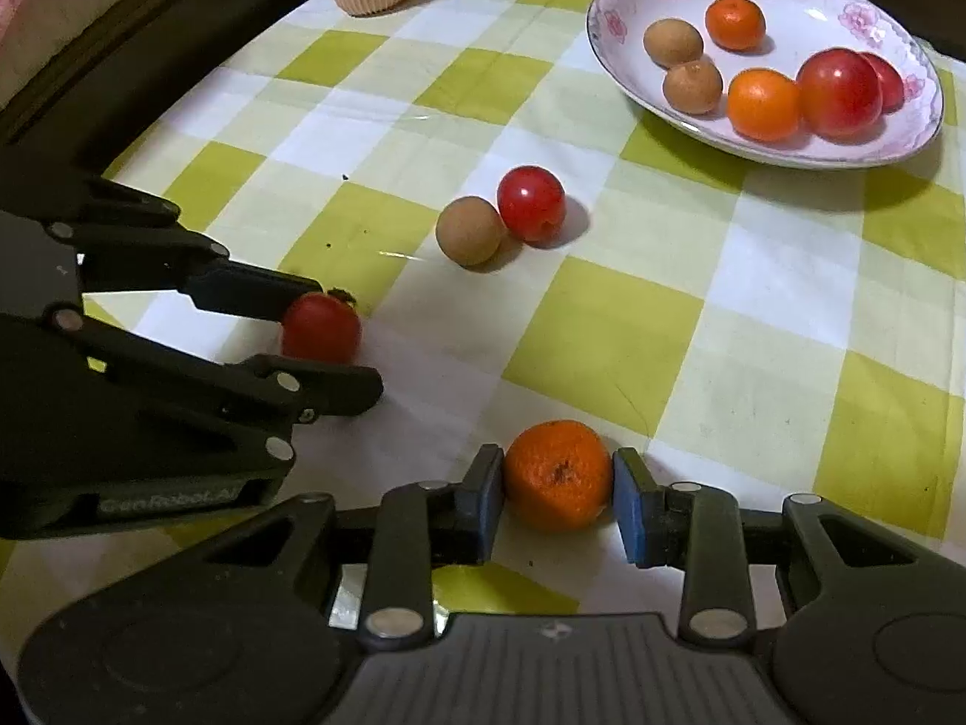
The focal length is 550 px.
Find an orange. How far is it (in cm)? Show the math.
Location: (556, 467)
Endpoints: (553, 421), (563, 530)
Apparent size = sqrt((563 - 553)^2 + (530 - 421)^2) = 109 px
Real size: about 2.9 cm
Distance = focal length * real size / apparent size = 550 * 2.9 / 109 = 14.6 cm
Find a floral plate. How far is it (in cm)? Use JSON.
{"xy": [811, 13], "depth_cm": 26.1}
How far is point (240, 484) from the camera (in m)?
0.10
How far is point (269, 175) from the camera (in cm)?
24.2
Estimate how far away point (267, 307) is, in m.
0.17
